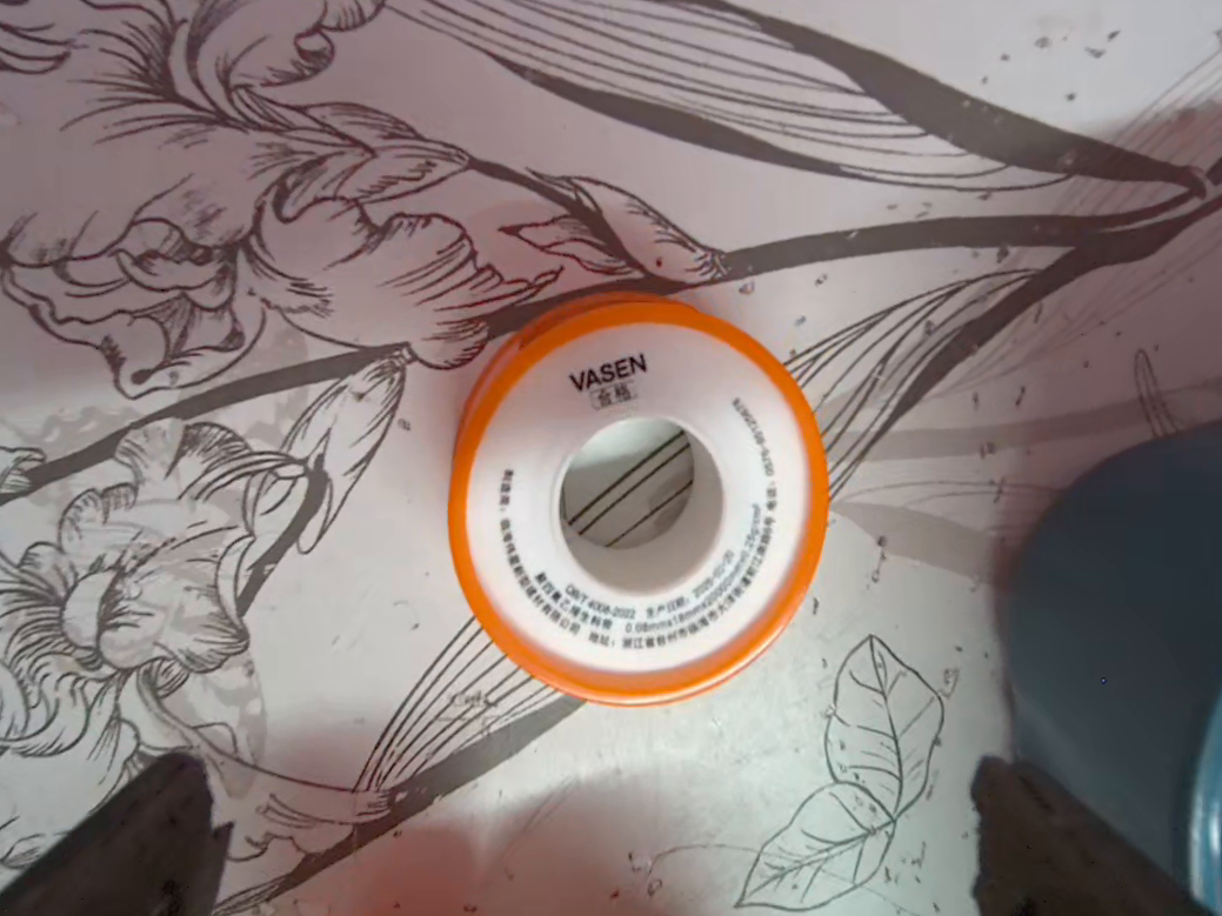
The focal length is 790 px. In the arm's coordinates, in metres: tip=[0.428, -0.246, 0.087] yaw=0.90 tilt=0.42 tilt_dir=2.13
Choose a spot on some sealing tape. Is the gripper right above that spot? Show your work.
Sealing tape: pixel (632, 626)
Spot straight below the gripper: (559, 628)
Gap right in the image ≈ 0.013 m
Gap up in the image ≈ 0.000 m
Image right, in the arm's axes = (cos(yaw), sin(yaw)) = (cos(0.90), sin(0.90)) = (0.622, 0.783)
Image up, in the arm's axes = (-sin(yaw), cos(yaw)) = (-0.783, 0.622)
Move = gap right × image right + gap up × image up = 0.013 × (0.622, 0.783) + 0.000 × (-0.783, 0.622) = (0.008, 0.010) m
Target = tip + move = (0.428, -0.246) + (0.008, 0.010) = (0.436, -0.236) m
Distance to move = √(0.008² + 0.010²) = 0.013 m
Lined up (within 0.02 m)? 0.013 < 0.02, so yes
